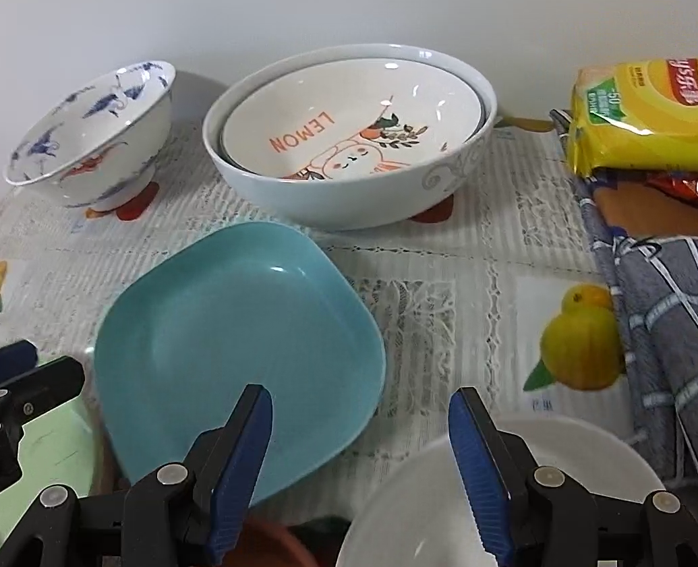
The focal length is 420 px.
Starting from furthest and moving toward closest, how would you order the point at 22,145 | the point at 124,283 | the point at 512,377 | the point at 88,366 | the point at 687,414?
the point at 22,145 > the point at 124,283 > the point at 88,366 > the point at 512,377 > the point at 687,414

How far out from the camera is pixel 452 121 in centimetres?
27.7

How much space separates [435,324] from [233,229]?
0.12 meters

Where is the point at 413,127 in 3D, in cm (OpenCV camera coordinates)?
(5.0, -12.3, 30.9)

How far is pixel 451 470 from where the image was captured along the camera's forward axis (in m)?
0.13

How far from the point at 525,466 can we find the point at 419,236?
0.642 feet

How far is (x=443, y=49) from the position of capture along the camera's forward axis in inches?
12.53

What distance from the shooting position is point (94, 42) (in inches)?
12.90

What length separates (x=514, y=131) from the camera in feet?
1.07

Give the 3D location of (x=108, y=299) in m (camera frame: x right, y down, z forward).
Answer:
(-0.171, 0.011, 0.260)

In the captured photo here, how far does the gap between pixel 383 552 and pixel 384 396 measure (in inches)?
3.52

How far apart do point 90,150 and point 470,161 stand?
0.25 m

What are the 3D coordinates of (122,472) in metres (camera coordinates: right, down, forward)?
(-0.120, 0.099, 0.179)

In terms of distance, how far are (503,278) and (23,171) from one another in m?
0.40

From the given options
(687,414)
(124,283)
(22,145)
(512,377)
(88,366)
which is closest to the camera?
(687,414)

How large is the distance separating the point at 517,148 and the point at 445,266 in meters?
0.15

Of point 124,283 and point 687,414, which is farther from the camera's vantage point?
point 124,283

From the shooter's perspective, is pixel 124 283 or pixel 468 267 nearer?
pixel 468 267

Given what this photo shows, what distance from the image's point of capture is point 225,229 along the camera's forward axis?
0.746 feet

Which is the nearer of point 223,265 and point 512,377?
point 512,377

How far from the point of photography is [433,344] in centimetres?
21.3

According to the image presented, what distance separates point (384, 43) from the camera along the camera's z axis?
0.31 metres

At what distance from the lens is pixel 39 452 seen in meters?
0.18
